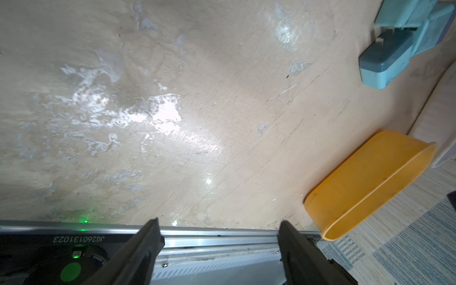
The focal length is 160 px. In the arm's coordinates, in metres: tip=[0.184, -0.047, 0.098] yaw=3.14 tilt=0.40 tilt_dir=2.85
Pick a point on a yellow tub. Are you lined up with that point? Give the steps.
Yellow tub: at (391, 159)
Where the gripper would land: (190, 145)
Offset right in the image: about 0.327 m
Offset up in the image: about -0.084 m
Image right, in the arm's axes = (cos(yaw), sin(yaw)) = (cos(3.14), sin(3.14)) = (-1.000, 0.002)
Image up, in the arm's axes = (-sin(yaw), cos(yaw)) = (-0.002, -1.000)
Move = offset right * image right + offset up * image up = 0.327 * (-1.000, 0.002) + (-0.084) * (-0.002, -1.000) = (-0.327, 0.085) m
Goal = tip + move = (0.184, -0.047) + (-0.327, 0.085) = (-0.143, 0.038) m
Distance to move = sqrt((-0.327)^2 + 0.085^2) = 0.338 m
Lined up (within 0.02 m)? 0.338 >= 0.02, so no
